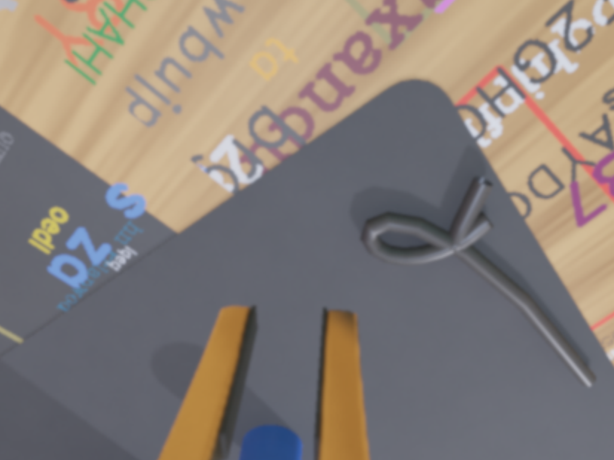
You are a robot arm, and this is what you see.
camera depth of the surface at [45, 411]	22 centimetres
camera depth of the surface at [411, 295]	18 centimetres
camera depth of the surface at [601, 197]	16 centimetres
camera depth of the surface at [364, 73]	14 centimetres
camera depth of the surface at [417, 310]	19 centimetres
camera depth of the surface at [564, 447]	22 centimetres
